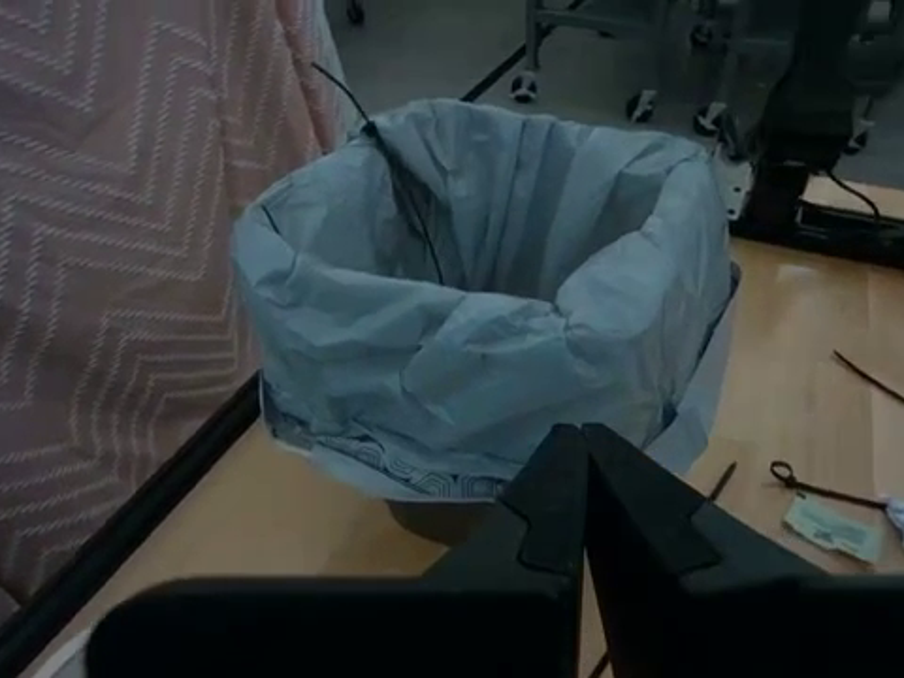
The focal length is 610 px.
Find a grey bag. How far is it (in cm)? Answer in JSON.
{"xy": [428, 373], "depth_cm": 23.3}
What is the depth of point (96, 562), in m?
0.394
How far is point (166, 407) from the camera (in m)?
1.172
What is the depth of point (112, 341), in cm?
102.3
